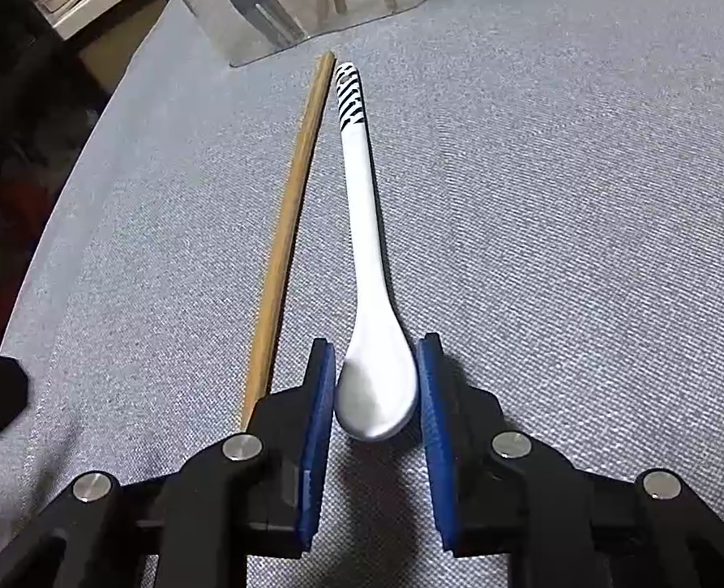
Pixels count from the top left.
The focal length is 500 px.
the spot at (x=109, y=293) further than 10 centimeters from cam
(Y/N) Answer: Y
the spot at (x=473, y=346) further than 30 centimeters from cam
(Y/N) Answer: N
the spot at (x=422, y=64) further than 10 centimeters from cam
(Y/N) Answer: Y
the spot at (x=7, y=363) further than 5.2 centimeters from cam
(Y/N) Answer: Y
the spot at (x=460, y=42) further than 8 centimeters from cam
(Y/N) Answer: Y
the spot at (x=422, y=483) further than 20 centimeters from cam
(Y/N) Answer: N
